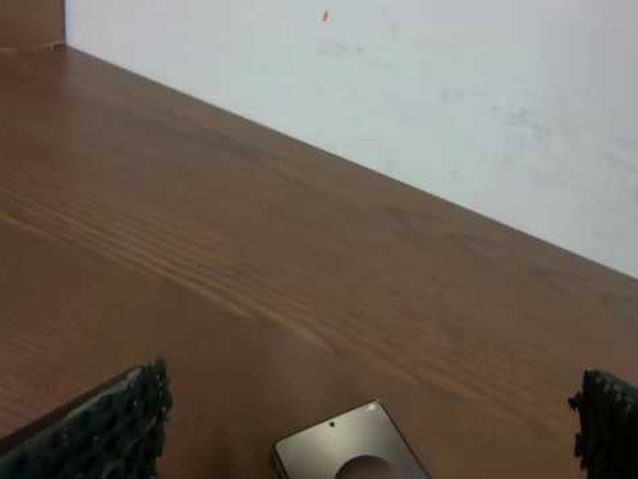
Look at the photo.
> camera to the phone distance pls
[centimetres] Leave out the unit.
25
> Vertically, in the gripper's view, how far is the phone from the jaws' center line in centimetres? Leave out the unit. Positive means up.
-15
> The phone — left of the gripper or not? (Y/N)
Y
